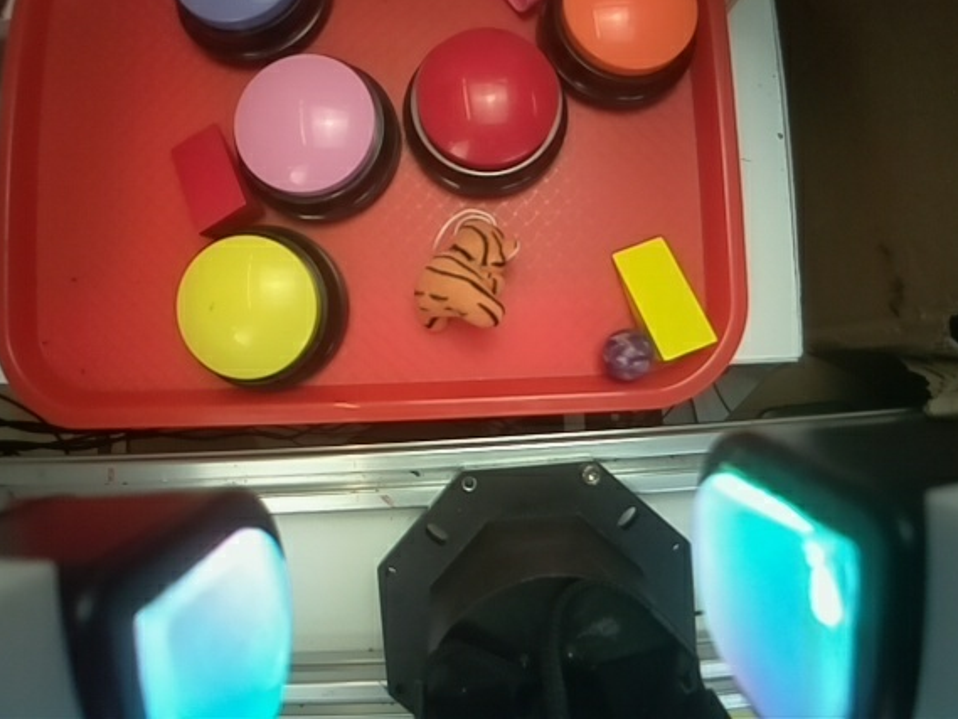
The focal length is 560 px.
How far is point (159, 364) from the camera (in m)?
0.289
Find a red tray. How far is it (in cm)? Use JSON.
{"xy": [85, 391], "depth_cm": 28.5}
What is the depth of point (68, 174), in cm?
29.1
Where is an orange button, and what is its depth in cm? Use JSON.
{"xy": [630, 7], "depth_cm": 26.9}
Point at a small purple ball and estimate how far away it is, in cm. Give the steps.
Location: (630, 354)
Opposite edges: (616, 332), (639, 379)
Span in pixels = sqrt((639 - 616)**2 + (379 - 332)**2) = 52 px
True span ~ 2.7 cm
Depth = focal length * true span / span in pixels = 560 * 2.7 / 52 = 29.1 cm
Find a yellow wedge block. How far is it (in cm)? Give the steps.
Location: (664, 298)
Opposite edges: (635, 246), (690, 352)
Span in pixels = sqrt((690 - 635)**2 + (352 - 246)**2) = 119 px
True span ~ 6.3 cm
Depth = focal length * true span / span in pixels = 560 * 6.3 / 119 = 29.6 cm
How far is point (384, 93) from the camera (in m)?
0.290
